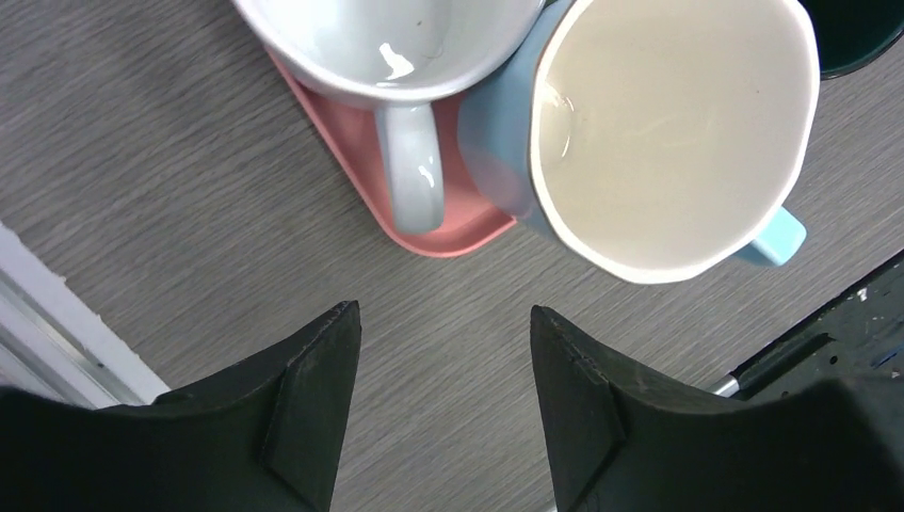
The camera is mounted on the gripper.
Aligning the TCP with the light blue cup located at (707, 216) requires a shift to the right.
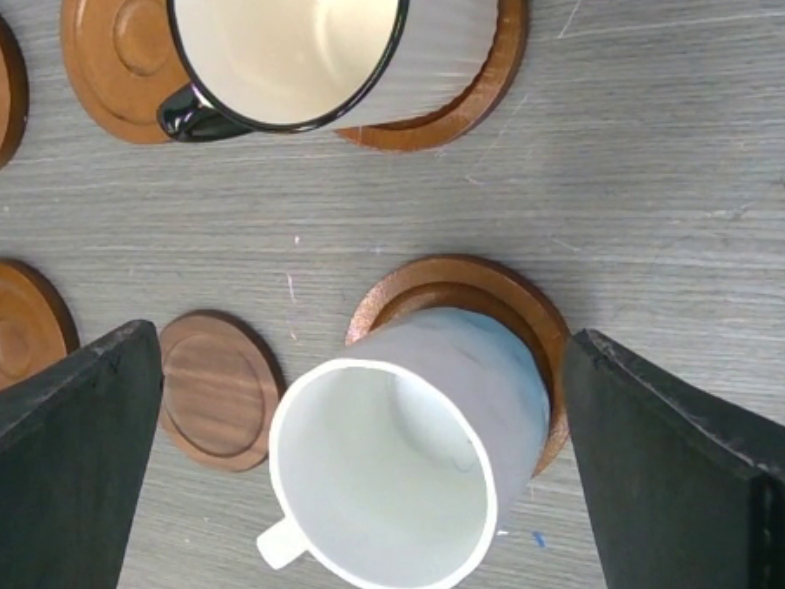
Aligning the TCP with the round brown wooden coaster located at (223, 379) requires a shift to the left.
